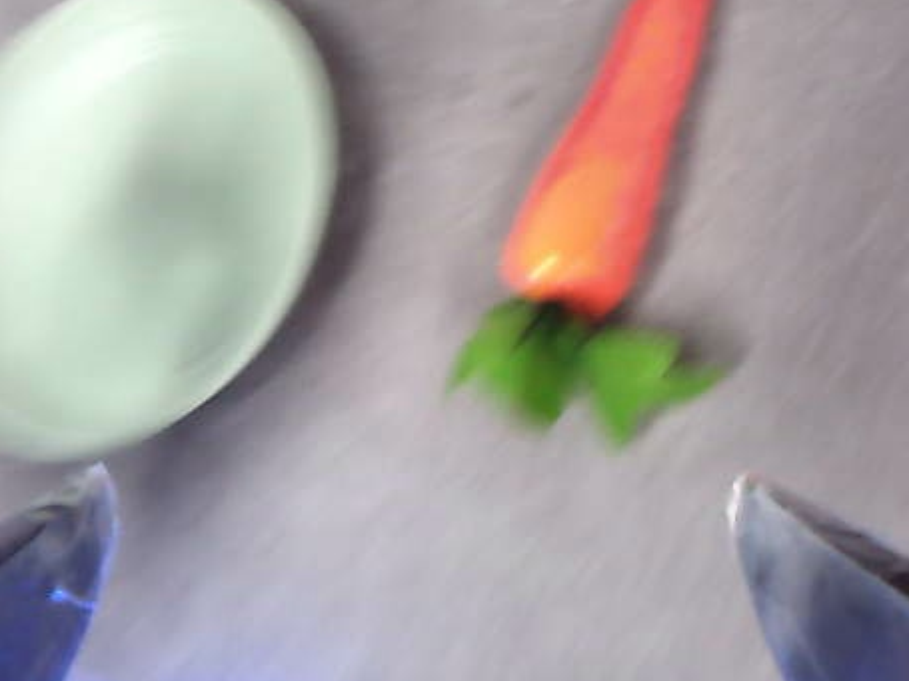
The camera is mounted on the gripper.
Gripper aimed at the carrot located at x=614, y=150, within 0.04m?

no

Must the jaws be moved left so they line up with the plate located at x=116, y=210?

yes

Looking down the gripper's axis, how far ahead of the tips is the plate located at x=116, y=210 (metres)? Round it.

~0.27m

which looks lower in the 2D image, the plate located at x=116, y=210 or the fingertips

the fingertips

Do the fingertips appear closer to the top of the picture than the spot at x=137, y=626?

yes

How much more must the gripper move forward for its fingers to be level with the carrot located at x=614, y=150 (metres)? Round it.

~0.18m

